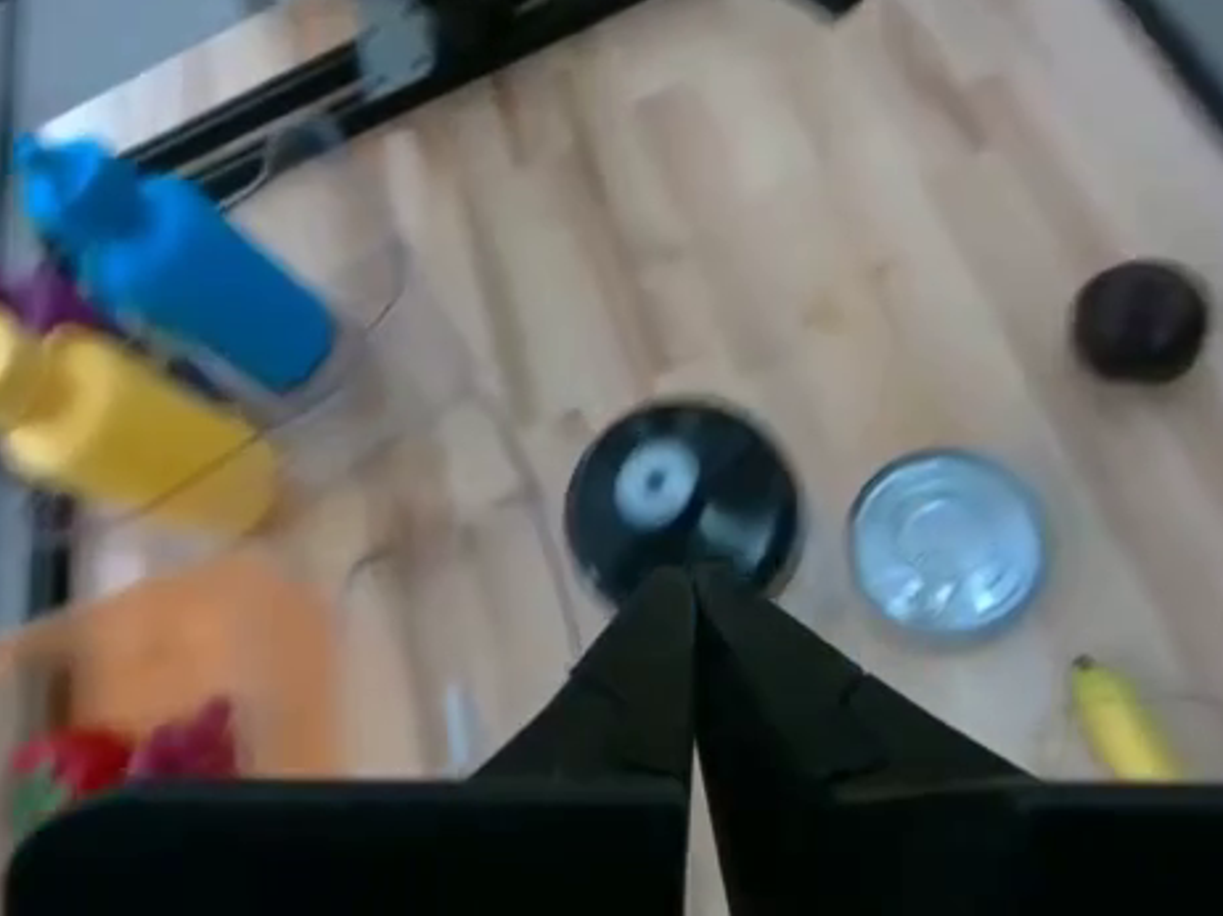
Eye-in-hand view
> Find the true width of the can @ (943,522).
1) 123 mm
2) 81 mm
2)
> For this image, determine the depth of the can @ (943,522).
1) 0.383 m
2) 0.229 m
1)
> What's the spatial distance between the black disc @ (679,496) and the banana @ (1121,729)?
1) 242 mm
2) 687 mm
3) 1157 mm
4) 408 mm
1)
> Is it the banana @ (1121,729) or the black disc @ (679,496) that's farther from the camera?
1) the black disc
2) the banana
2)
